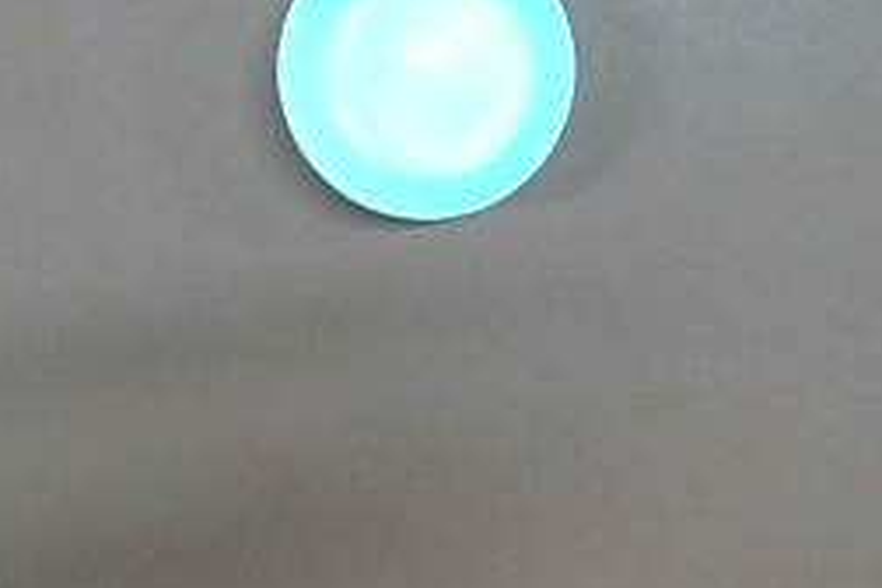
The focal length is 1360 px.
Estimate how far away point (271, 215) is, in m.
0.604
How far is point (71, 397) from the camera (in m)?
0.620
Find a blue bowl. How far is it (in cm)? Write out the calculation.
Pixel: (425, 71)
Opposite edges: (278, 70), (572, 70)
Apparent span = 572 − 278 = 294 px
True span ≈ 12.3 cm
Depth = focal length × true span / apparent span = 1360 × 12.3 / 294 = 56.9 cm
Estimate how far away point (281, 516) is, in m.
0.627
